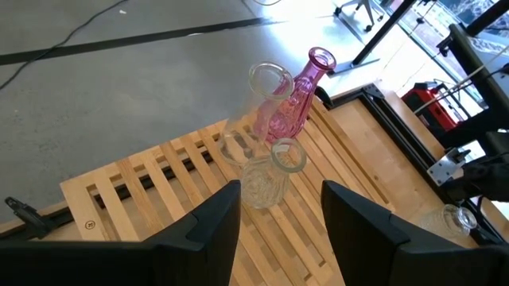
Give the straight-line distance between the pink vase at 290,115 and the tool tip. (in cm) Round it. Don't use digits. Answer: Twenty-six centimetres.
